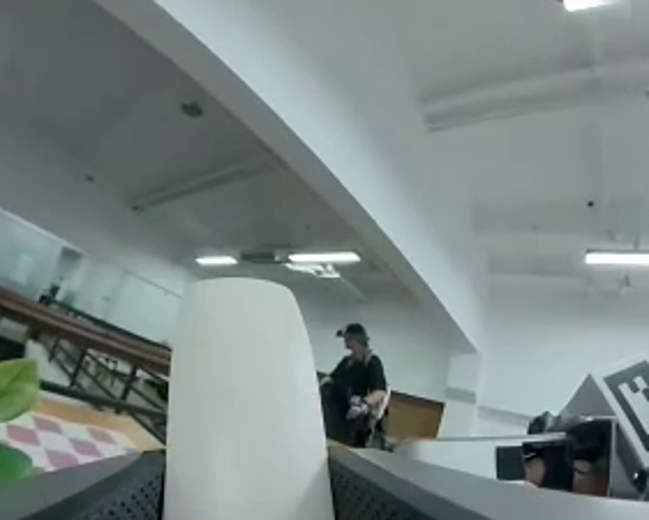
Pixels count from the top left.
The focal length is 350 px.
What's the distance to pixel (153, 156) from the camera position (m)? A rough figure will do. 4.4 meters
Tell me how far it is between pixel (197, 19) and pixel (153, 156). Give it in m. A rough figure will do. 3.7 meters
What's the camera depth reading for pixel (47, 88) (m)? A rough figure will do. 3.3 meters
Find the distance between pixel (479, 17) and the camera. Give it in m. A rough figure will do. 2.1 meters
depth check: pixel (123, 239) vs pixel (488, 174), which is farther pixel (123, 239)
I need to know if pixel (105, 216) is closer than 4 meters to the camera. no
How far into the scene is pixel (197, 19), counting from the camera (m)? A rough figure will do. 1.2 meters
